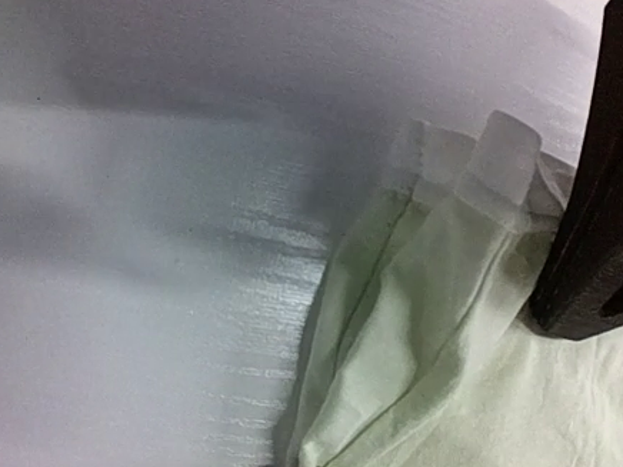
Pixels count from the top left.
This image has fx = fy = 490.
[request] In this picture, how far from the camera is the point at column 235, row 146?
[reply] 9.7 centimetres
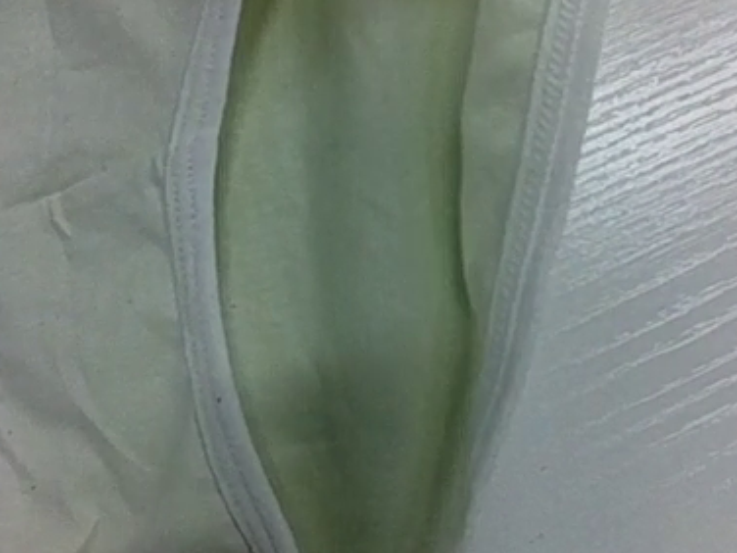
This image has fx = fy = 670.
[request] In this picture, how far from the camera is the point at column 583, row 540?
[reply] 10.4 centimetres
